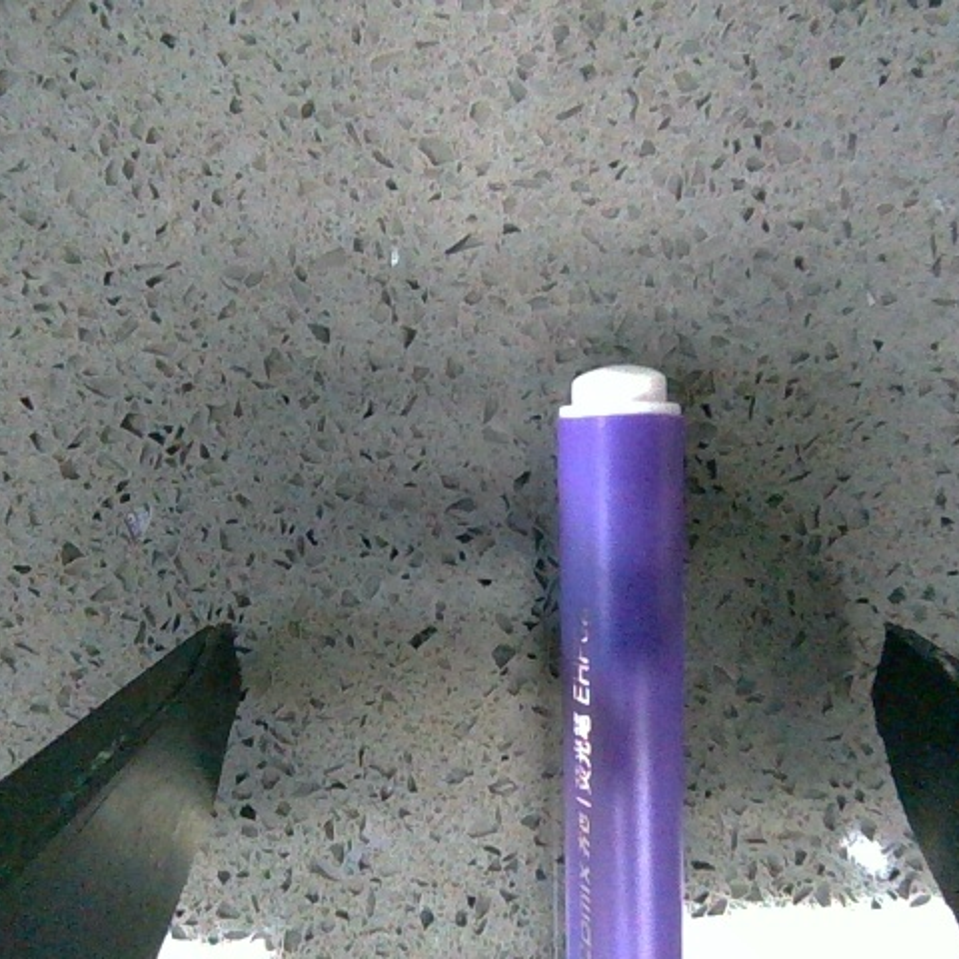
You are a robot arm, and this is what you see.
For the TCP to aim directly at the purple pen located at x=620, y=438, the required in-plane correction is 0.01 m to the right and 0.03 m up.
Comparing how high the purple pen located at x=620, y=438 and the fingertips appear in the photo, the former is higher.
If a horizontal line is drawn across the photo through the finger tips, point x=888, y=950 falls below it.
